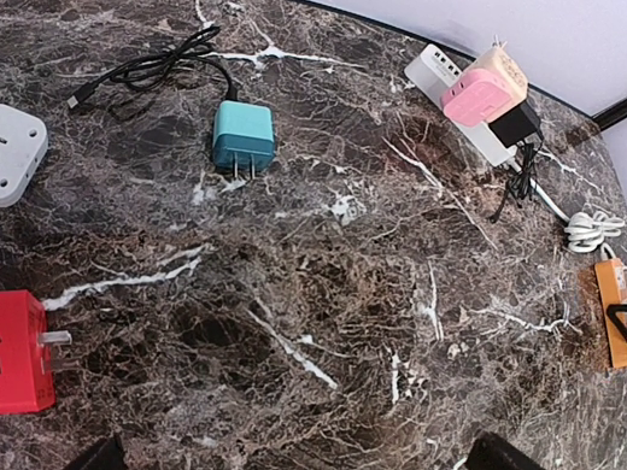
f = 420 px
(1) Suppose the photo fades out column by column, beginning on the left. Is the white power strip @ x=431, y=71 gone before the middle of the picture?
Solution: no
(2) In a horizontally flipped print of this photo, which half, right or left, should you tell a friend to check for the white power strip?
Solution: left
